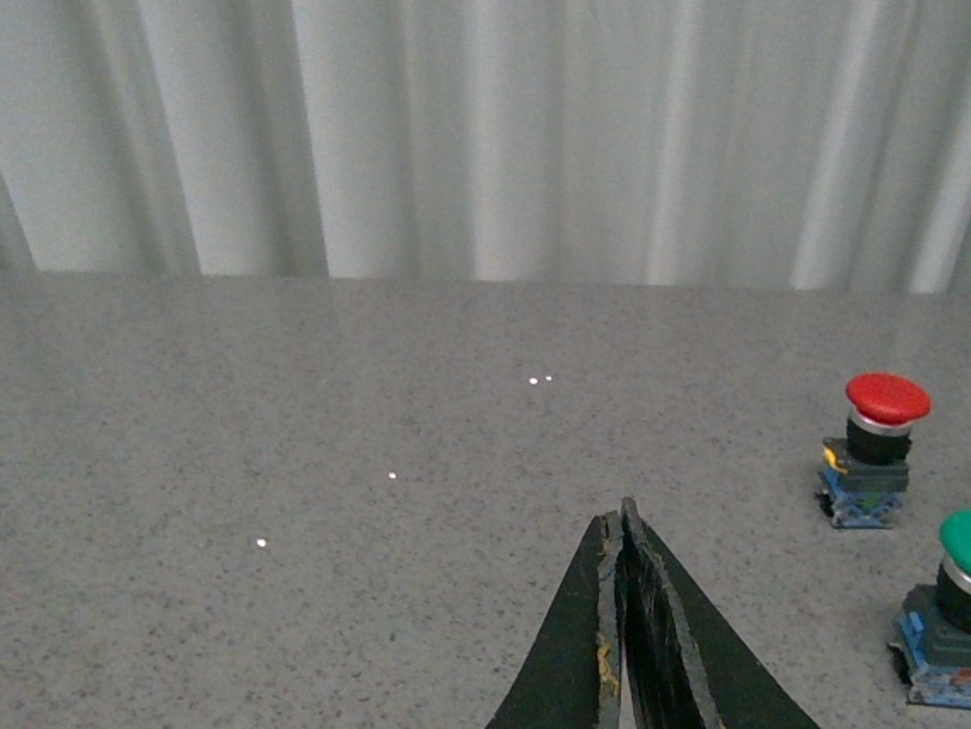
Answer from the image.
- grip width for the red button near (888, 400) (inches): 1.4
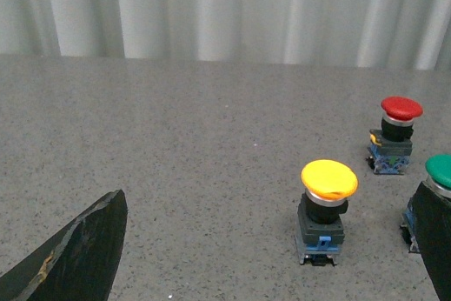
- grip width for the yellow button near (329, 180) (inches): 1.5
